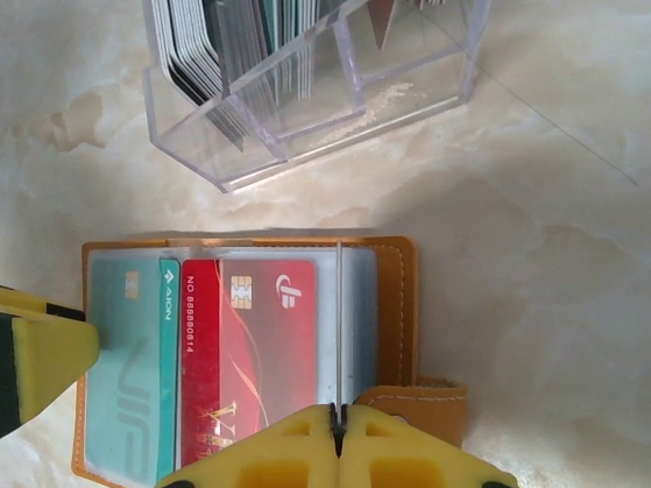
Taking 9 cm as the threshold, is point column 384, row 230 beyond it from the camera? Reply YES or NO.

YES

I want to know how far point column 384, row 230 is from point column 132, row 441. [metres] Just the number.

0.130

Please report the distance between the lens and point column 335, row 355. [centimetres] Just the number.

13.1

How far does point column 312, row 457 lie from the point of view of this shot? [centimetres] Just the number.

7.0

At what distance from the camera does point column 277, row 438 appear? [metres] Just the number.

0.076

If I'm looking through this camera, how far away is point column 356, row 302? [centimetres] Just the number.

12.9

